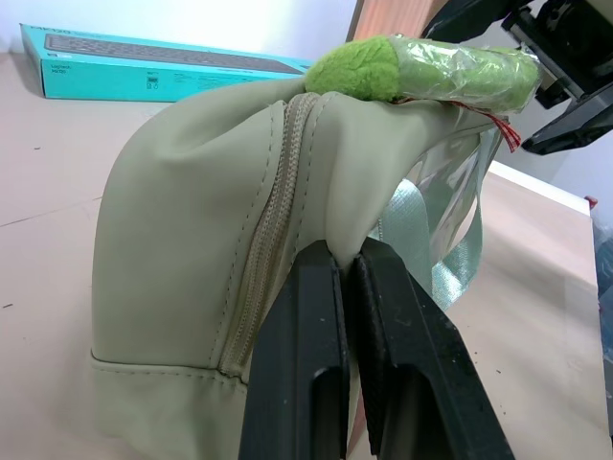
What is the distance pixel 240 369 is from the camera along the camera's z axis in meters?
0.11

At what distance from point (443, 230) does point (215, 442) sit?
0.407 feet

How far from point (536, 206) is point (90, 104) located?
633 mm

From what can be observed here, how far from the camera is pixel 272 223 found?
0.10m

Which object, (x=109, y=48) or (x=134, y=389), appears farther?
(x=109, y=48)

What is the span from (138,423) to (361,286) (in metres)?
0.09

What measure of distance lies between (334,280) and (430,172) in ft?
0.27

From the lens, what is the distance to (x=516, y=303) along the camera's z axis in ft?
1.10

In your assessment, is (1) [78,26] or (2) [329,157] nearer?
(2) [329,157]

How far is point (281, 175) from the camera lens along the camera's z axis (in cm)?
9.5

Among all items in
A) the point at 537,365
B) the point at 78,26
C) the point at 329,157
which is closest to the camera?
the point at 329,157

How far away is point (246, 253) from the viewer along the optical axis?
10.0cm

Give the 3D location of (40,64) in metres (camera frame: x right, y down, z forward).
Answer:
(-0.285, -0.176, 0.391)

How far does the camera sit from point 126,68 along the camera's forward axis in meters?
0.44

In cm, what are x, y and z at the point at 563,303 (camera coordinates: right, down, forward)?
(24.2, 7.0, 35.8)

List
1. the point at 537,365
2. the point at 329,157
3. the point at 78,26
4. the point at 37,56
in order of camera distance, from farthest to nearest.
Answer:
the point at 78,26
the point at 37,56
the point at 537,365
the point at 329,157

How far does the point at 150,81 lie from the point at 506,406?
0.50 meters

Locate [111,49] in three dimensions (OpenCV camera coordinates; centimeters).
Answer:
(-25.7, -23.5, 47.9)

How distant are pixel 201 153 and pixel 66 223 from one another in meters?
0.21

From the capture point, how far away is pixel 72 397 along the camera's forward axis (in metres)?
0.16

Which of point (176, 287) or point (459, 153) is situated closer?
point (176, 287)

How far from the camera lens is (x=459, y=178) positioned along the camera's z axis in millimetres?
159

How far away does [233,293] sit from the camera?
0.10 meters
